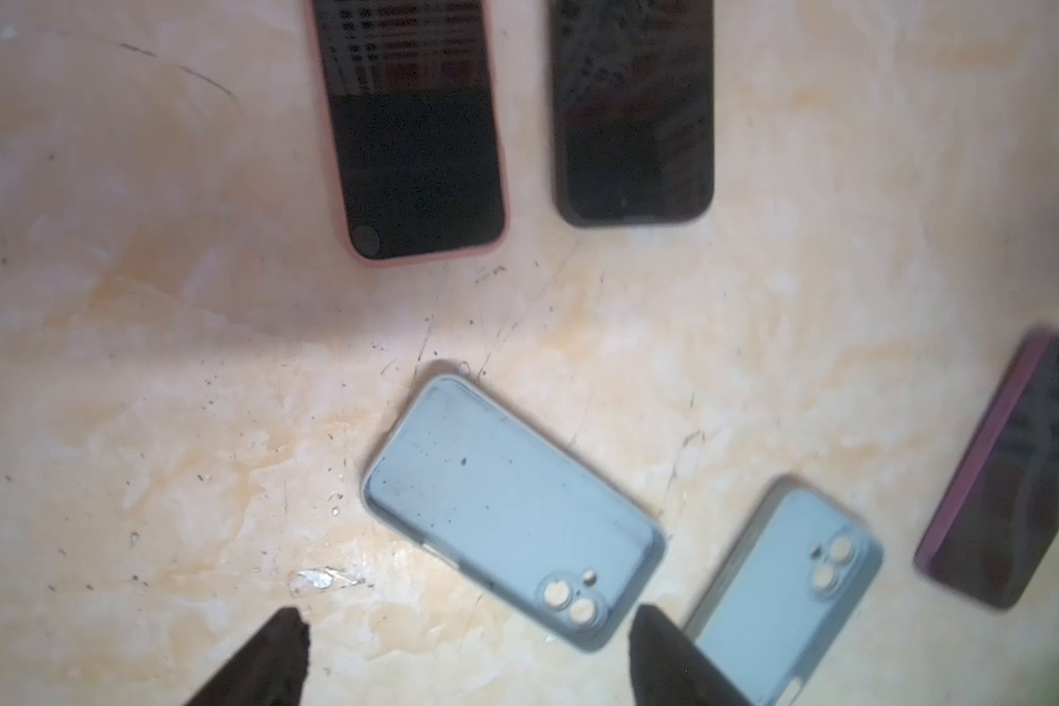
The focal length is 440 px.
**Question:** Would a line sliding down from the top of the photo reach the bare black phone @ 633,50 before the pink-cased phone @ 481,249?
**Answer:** yes

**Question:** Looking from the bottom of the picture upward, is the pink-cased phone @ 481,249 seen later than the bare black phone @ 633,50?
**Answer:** no

